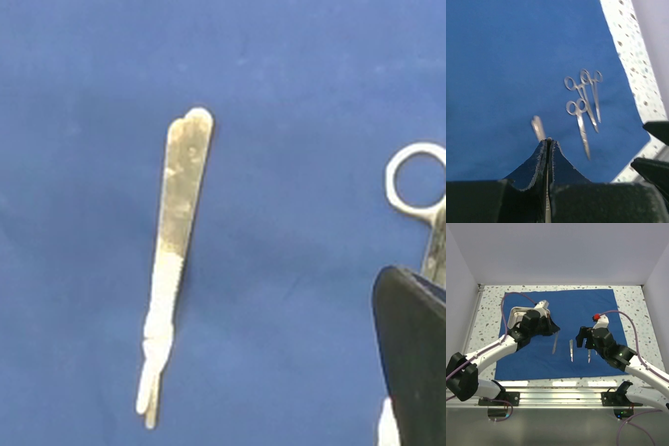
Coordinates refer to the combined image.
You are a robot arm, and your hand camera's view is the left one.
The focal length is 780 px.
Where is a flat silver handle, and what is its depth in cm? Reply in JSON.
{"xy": [172, 243], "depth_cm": 31.6}
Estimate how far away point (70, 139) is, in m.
0.335
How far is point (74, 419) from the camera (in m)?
0.317
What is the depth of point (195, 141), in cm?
32.0
